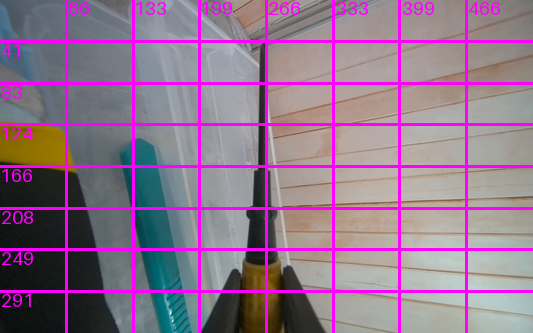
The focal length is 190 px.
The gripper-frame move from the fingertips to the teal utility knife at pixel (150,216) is 2.6 inches left, 0.6 inches up and 1.2 inches forward.
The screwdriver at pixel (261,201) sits 1.4 inches from the gripper's fingertips.
